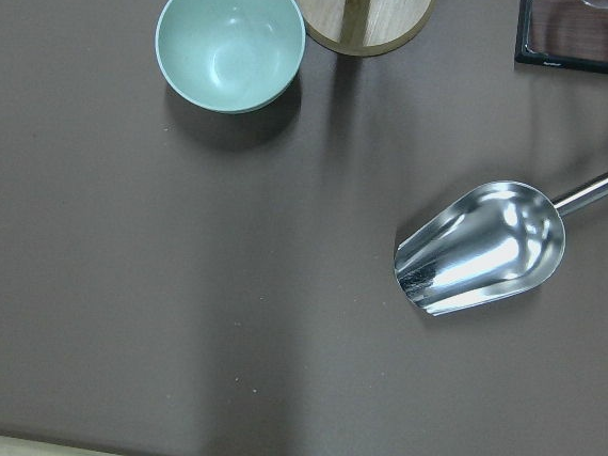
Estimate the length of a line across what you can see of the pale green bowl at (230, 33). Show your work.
Real size ≈ 13.1 cm
Opposite edges: (160, 16), (298, 62)
Size in pixels = √((298 − 160)² + (62 − 16)²) = 145 px
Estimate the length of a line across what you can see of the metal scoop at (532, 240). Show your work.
Real size ≈ 8.7 cm
Opposite edges: (513, 181), (545, 277)
Size in pixels = √((545 − 513)² + (277 − 181)²) = 101 px
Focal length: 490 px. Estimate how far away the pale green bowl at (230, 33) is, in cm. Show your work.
Depth = focal length × real size ÷ size in pixels = 490 × 13.1 ÷ 145 = 44.3 cm
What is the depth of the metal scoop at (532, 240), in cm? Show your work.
Depth = focal length × real size ÷ size in pixels = 490 × 8.7 ÷ 101 = 42.2 cm
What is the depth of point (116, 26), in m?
0.503
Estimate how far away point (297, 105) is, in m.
0.487
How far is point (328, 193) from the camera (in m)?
0.474
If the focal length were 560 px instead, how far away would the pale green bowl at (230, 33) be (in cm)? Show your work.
Depth = focal length × real size ÷ size in pixels = 560 × 13.1 ÷ 145 = 50.6 cm
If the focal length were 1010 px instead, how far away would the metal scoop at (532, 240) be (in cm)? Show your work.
Depth = focal length × real size ÷ size in pixels = 1010 × 8.7 ÷ 101 = 87.0 cm
